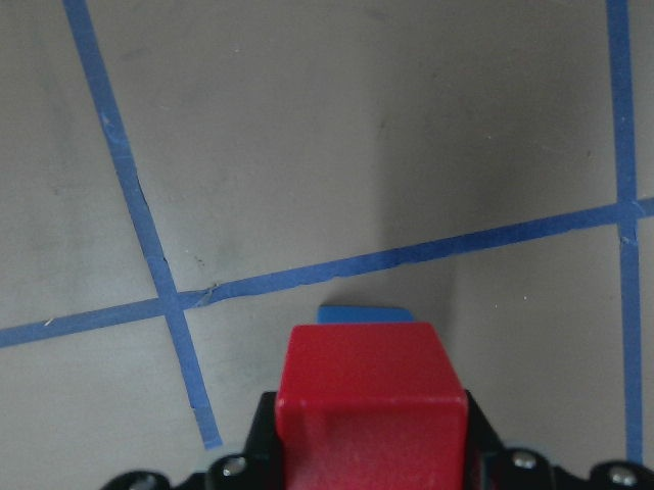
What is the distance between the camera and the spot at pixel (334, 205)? about 23.4 cm
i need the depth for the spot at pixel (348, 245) about 23.9 cm
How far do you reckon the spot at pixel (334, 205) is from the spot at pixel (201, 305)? about 8.6 cm
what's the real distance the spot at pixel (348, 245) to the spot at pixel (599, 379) about 16.0 cm
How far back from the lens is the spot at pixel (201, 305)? about 24.5 cm
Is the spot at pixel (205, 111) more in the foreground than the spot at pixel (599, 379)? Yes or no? yes
